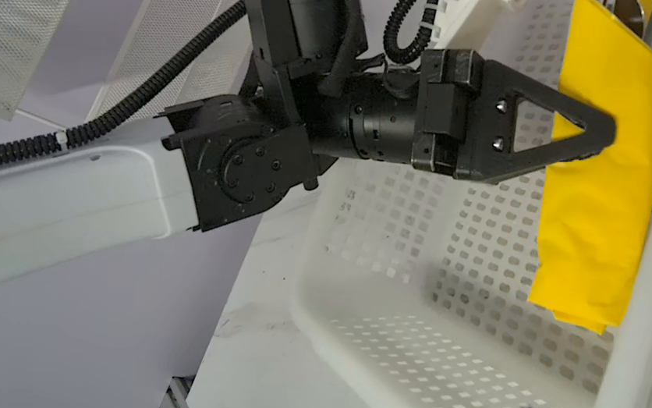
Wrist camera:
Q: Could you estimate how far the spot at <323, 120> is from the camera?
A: Around 33.4 centimeters.
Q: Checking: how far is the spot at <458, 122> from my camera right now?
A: 27.8 centimeters or so.
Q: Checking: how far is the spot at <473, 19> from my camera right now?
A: 29.8 centimeters, roughly.
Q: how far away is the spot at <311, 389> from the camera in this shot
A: Approximately 52.8 centimeters.
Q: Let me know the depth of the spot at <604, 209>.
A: I'd say 26.7 centimeters.
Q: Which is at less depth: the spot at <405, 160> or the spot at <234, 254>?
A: The spot at <405, 160>, I think.
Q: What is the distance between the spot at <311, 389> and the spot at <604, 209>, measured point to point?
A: My estimate is 34.4 centimeters.
